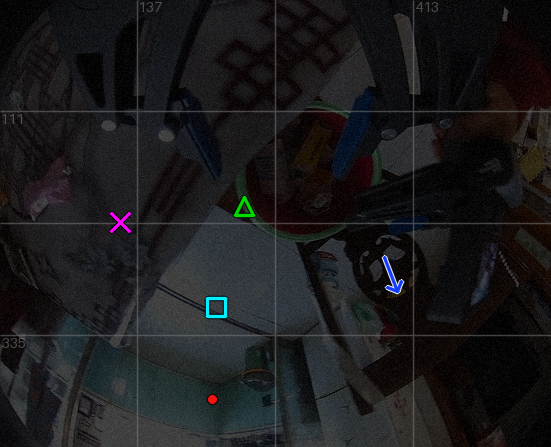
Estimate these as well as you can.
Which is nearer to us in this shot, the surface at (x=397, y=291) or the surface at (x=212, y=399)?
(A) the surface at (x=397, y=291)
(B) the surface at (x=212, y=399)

(A)

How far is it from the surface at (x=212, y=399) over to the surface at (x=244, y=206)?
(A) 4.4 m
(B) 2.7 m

(B)

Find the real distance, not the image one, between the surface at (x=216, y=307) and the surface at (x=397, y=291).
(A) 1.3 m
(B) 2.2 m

(A)

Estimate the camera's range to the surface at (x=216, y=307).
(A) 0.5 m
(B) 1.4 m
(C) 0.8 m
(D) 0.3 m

(B)

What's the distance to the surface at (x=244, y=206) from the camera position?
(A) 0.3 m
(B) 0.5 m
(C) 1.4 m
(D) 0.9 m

(A)

